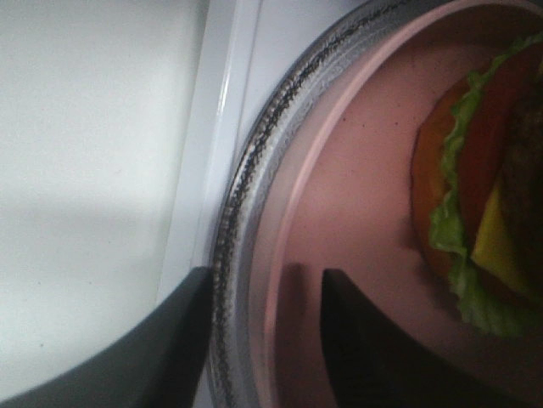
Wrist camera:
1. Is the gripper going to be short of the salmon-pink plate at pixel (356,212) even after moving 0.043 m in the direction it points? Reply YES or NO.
YES
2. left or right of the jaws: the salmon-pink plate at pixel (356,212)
right
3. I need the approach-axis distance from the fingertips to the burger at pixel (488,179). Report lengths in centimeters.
approximately 4 cm
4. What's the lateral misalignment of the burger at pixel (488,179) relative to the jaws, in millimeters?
right 66 mm
